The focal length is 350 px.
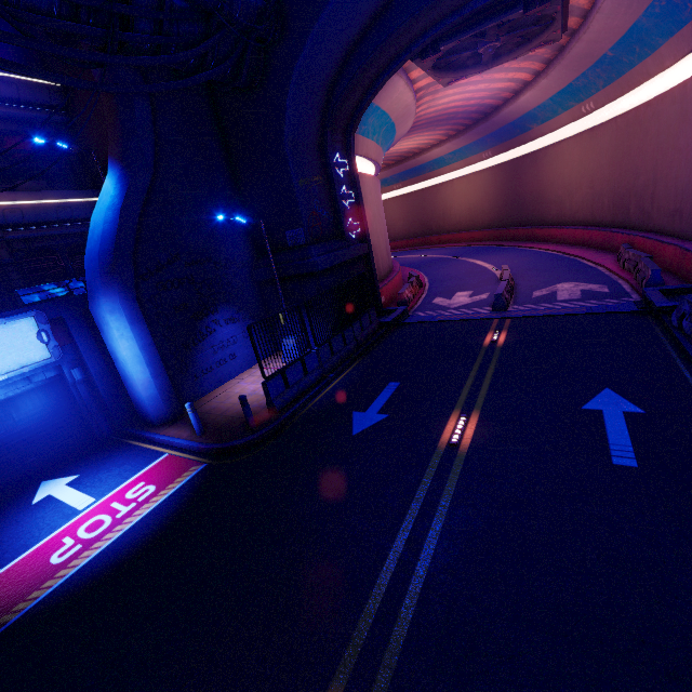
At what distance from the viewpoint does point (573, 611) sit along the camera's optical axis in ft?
14.2

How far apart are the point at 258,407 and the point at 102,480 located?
4594 millimetres

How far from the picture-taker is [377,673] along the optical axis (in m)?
4.17

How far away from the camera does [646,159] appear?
707 inches

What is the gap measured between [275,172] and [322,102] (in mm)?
3471

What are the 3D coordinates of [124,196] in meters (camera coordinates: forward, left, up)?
(10.63, 6.80, 4.60)

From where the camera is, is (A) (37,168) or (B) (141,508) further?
(A) (37,168)

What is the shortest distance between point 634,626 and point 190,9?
15.9m

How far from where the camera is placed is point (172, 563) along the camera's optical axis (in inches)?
250

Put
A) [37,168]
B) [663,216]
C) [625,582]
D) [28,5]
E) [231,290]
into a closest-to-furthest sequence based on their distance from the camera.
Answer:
1. [625,582]
2. [28,5]
3. [231,290]
4. [37,168]
5. [663,216]

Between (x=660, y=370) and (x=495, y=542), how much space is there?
7.03 metres

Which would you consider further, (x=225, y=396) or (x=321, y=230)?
(x=321, y=230)

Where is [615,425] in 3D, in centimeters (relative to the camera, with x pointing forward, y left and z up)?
(728, -568, -167)

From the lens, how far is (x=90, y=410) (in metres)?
11.9

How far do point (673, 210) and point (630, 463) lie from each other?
1627 centimetres

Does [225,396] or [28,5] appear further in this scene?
[225,396]

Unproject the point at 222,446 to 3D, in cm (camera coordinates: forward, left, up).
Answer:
(952, 341, -275)

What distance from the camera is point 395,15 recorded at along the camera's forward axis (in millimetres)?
11930

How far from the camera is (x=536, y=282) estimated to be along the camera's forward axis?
62.6 feet

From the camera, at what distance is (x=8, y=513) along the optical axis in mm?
9031

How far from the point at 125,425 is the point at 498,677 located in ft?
41.6

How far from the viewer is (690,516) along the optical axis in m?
5.14

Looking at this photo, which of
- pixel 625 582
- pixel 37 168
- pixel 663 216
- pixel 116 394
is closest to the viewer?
pixel 625 582
